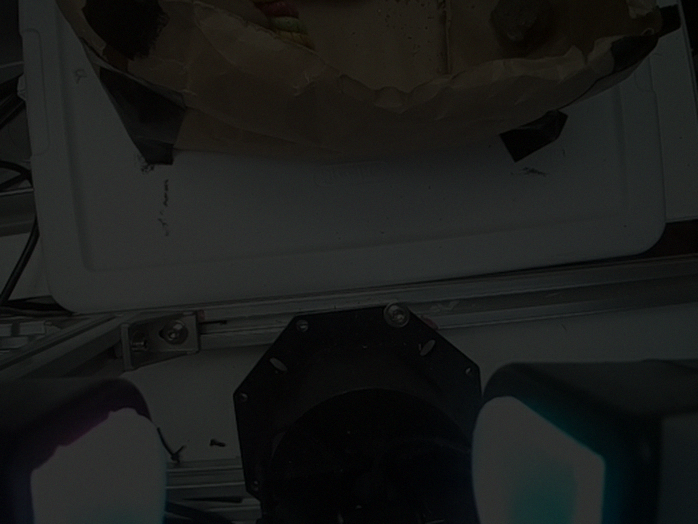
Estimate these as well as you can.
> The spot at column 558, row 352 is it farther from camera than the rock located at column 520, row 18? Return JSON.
{"answer": true}
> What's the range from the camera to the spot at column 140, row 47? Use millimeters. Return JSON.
{"answer_mm": 171}
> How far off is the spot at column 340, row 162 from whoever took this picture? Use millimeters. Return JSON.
{"answer_mm": 289}
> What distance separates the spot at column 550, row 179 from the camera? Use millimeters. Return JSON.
{"answer_mm": 302}
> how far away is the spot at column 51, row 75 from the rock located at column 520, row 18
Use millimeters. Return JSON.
{"answer_mm": 308}
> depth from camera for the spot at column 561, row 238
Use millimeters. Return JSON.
{"answer_mm": 302}
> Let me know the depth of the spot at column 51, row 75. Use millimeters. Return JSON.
{"answer_mm": 268}
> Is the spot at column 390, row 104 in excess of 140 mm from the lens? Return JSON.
{"answer": true}
